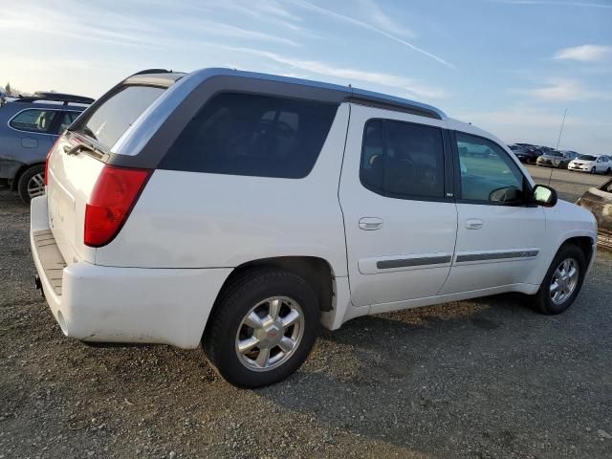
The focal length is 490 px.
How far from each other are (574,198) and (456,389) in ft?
54.0

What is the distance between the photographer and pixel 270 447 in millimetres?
2510

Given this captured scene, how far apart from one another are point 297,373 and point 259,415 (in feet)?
1.71

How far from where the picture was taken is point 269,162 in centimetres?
273

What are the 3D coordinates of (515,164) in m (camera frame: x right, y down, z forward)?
(1.83, -0.56, 4.23)

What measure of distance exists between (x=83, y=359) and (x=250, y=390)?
1098 mm

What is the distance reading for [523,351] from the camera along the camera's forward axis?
3986mm

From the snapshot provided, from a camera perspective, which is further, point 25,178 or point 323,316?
point 25,178

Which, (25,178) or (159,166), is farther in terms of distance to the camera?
(25,178)

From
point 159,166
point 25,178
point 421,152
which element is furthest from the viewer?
point 25,178

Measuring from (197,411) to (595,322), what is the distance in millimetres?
4113

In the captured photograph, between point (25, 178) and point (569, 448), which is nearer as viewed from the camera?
point (569, 448)

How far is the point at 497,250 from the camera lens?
13.1 feet

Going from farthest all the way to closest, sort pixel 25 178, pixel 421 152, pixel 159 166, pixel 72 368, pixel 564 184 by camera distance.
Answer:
1. pixel 564 184
2. pixel 25 178
3. pixel 421 152
4. pixel 72 368
5. pixel 159 166

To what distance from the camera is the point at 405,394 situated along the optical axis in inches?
123

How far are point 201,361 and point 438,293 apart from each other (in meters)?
1.86

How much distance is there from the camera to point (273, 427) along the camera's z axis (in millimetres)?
2658

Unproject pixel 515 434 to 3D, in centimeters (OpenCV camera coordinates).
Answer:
(123, 120, 285)

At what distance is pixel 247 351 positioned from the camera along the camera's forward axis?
9.37ft

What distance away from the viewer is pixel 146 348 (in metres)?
3.31

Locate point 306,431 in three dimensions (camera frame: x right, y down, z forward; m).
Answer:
(0.00, 1.11, 2.66)

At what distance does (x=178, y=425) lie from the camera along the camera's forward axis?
2.59 metres

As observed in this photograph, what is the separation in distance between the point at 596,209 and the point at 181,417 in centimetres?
810
